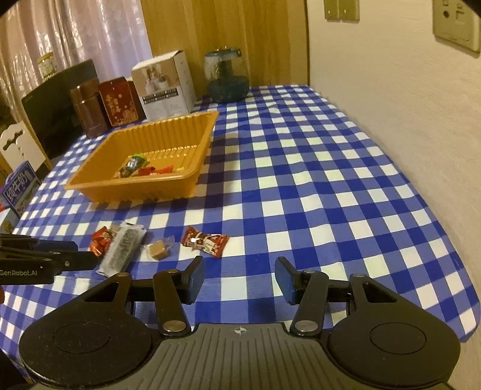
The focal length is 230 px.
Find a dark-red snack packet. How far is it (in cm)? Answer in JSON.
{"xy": [212, 244], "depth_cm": 26.3}
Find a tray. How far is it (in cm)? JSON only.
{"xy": [179, 141], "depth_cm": 45.1}
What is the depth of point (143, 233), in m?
0.28
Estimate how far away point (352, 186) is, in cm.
31.5
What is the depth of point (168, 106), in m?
0.57
